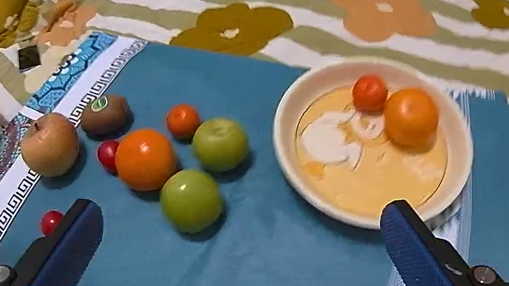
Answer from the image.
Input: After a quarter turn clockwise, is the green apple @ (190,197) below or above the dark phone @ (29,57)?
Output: Below.
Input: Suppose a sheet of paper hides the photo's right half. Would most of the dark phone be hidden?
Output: No.
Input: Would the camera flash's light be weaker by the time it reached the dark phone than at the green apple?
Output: Yes.
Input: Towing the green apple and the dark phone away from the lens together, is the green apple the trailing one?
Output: Yes.
